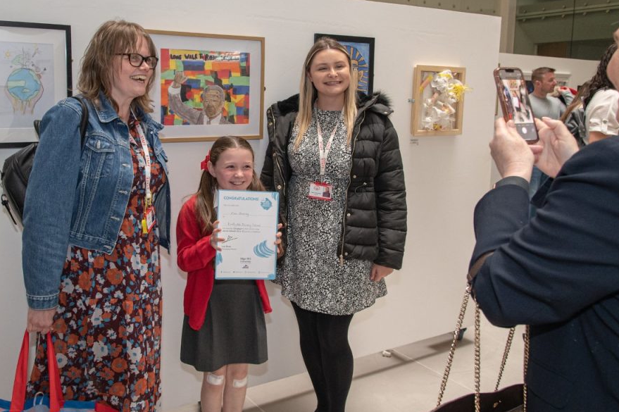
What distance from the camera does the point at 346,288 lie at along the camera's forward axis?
2.88 m

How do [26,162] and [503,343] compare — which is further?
[503,343]

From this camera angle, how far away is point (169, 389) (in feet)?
10.3

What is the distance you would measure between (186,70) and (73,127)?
985mm

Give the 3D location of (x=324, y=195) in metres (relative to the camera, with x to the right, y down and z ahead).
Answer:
(0.07, -0.05, 2.84)

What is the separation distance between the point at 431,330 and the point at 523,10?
7333mm

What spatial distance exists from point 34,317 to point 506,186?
5.48 feet

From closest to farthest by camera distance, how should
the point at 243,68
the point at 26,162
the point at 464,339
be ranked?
the point at 26,162 < the point at 243,68 < the point at 464,339

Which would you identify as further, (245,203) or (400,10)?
(400,10)

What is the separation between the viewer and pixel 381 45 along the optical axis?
3.60m

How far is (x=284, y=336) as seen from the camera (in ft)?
11.5

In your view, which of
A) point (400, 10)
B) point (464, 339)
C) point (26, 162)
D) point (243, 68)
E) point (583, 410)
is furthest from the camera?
point (464, 339)

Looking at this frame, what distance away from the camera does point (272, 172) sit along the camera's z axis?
3009 mm

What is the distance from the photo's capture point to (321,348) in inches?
117

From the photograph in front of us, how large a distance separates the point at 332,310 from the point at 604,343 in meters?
1.85

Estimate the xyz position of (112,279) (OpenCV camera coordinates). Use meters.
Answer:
(-0.74, 0.28, 2.20)

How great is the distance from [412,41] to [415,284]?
163 centimetres

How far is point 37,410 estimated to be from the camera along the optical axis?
6.58 ft

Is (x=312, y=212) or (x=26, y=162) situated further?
(x=312, y=212)

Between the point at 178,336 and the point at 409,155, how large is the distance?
1.84 metres

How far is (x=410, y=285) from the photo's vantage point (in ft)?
13.3

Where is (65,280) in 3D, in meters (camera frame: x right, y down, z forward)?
(-0.91, 0.28, 2.17)

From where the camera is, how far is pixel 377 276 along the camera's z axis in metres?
2.97
